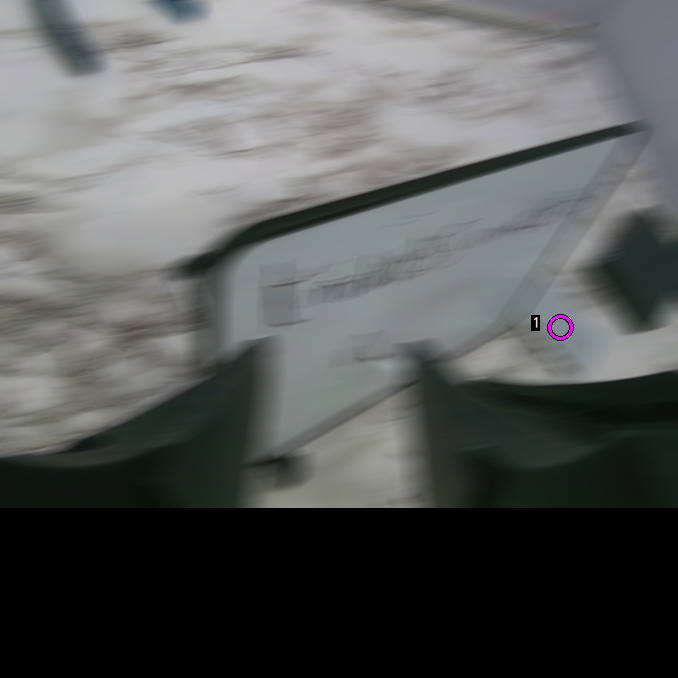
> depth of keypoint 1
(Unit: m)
~0.504 m
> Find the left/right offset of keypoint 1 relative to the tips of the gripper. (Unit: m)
0.211 m to the right
